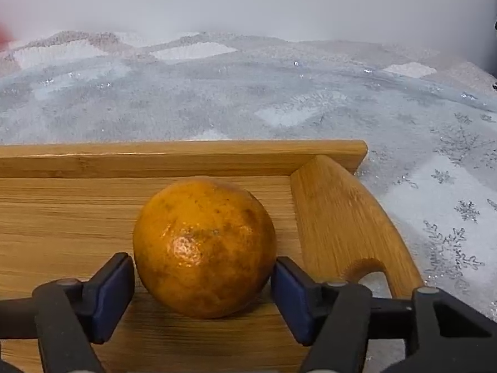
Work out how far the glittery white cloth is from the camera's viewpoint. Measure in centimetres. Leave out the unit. 21.1
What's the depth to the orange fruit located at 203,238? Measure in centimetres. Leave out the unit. 13.5
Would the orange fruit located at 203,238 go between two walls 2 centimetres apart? No
